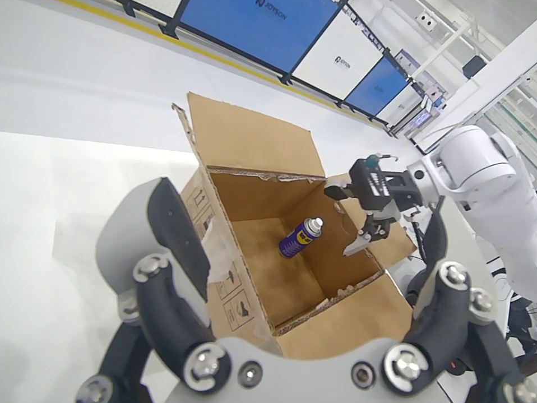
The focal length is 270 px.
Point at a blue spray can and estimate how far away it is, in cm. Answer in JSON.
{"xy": [307, 232], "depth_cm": 53.0}
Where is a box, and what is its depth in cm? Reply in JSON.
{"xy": [267, 191], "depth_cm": 50.3}
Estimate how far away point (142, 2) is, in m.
1.894
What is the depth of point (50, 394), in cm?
24.3
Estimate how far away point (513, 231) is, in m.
0.415
